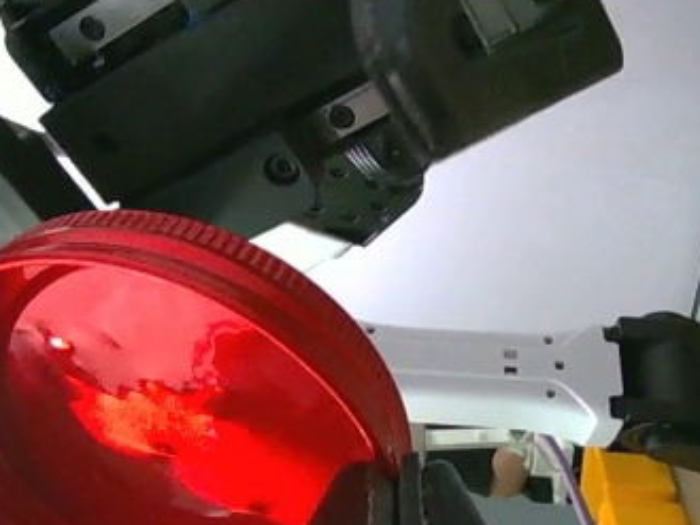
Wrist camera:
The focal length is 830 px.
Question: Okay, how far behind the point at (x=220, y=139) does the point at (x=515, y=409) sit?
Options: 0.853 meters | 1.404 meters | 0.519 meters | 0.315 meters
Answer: 0.315 meters

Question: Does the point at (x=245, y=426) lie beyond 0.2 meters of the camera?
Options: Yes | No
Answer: No

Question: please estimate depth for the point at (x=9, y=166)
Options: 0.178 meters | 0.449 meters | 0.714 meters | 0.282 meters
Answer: 0.178 meters

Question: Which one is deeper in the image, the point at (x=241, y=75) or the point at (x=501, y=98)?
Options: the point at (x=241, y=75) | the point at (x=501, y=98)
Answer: the point at (x=241, y=75)

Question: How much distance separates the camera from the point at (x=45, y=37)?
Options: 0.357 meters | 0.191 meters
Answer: 0.191 meters

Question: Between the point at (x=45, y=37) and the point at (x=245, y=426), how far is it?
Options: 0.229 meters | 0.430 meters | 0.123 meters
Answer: 0.123 meters

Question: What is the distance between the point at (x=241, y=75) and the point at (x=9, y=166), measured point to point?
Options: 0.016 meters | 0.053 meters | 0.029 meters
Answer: 0.053 meters

